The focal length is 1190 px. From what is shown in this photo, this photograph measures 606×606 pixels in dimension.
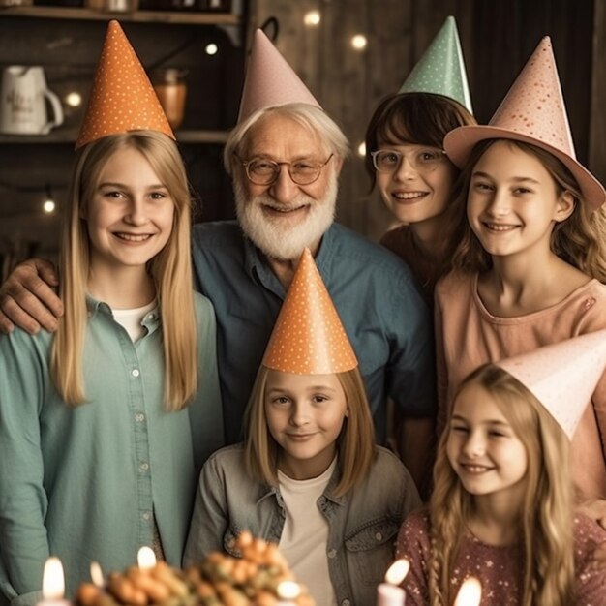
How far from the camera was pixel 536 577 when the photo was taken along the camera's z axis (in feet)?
6.00

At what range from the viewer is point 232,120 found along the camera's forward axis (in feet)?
12.4

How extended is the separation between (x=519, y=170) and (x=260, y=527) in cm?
77

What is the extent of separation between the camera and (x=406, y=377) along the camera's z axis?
238 centimetres

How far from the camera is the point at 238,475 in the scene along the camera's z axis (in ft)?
7.05

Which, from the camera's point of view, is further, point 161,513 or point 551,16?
point 551,16

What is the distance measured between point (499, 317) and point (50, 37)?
2158mm

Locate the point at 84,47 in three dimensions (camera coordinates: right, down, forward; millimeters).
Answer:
(-694, -811, 3779)

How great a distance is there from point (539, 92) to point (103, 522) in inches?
43.2

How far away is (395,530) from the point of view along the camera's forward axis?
2.11 meters

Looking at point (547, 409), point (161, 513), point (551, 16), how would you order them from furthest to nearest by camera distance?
1. point (551, 16)
2. point (161, 513)
3. point (547, 409)

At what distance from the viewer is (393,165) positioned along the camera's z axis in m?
2.46

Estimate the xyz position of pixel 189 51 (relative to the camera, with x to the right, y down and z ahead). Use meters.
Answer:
(-0.37, -0.81, 3.85)

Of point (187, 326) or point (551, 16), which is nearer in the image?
point (187, 326)

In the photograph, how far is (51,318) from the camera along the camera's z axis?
6.83 feet

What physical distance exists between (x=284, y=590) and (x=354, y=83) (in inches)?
109

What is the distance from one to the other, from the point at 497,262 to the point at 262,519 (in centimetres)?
63

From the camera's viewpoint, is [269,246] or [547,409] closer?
[547,409]

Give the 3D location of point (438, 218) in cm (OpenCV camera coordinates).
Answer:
(28, -18, 247)

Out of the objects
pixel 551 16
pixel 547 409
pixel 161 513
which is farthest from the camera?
pixel 551 16

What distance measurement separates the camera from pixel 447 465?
6.31ft

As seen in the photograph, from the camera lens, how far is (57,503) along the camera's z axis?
213 cm

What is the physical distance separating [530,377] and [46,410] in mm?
857
